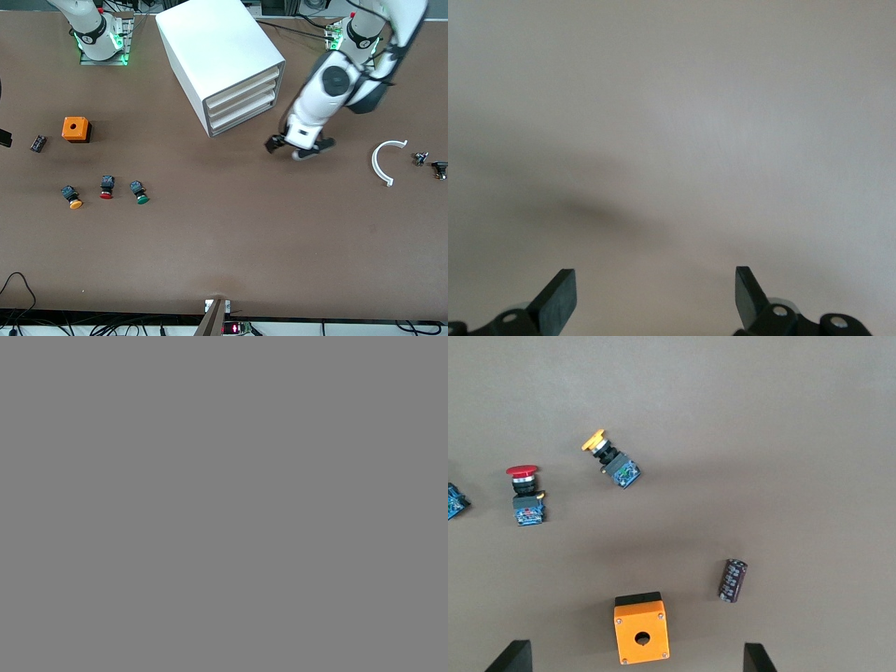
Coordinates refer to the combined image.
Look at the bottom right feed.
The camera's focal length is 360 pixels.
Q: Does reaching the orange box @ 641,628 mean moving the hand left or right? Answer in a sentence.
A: Horizontally, the orange box @ 641,628 is offset from the gripper to the left.
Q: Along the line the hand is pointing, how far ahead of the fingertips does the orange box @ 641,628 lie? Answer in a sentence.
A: In the pointing direction, the distance still to close between the jaws and the orange box @ 641,628 is 0.333 m.
